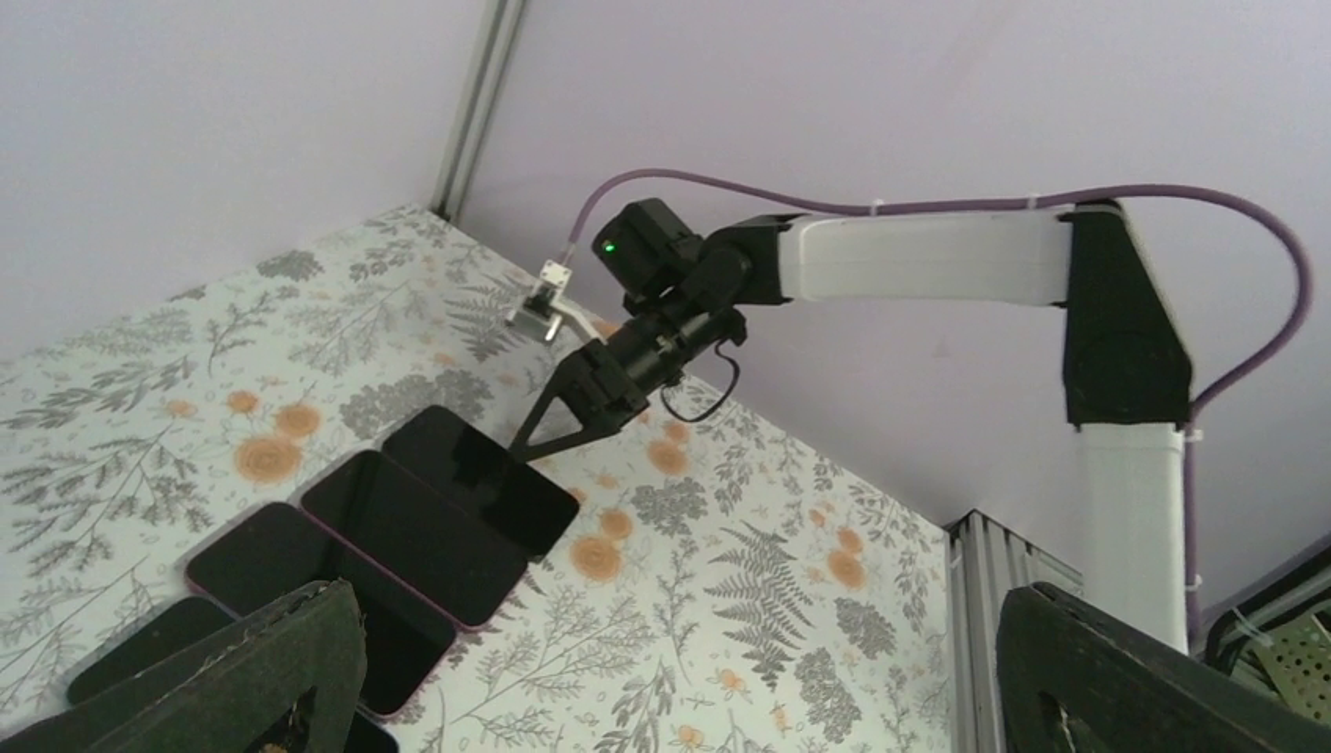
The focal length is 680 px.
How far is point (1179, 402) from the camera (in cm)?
36.3
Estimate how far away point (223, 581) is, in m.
0.377
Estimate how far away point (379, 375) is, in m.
0.556
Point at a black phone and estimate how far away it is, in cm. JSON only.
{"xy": [375, 505], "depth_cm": 45.7}
